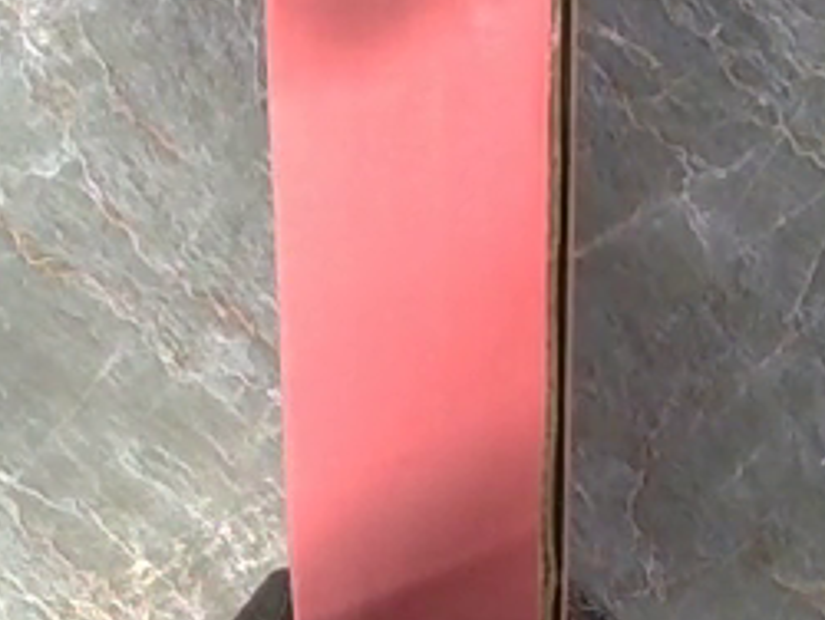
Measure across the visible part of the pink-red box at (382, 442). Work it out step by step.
True size: about 2.3 cm
Opposite edges: (285, 443), (562, 441)
Apparent size = sqrt((562 - 285)^2 + (443 - 441)^2) = 277 px
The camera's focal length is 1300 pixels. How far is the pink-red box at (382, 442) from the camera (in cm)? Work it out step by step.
Distance from the camera = focal length * true size / apparent size = 1300 * 2.3 / 277 = 10.8 cm
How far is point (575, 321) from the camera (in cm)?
18.6
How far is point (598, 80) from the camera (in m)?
0.178
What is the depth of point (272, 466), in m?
0.192
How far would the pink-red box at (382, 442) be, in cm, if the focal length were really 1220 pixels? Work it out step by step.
Distance from the camera = focal length * true size / apparent size = 1220 * 2.3 / 277 = 10.1 cm
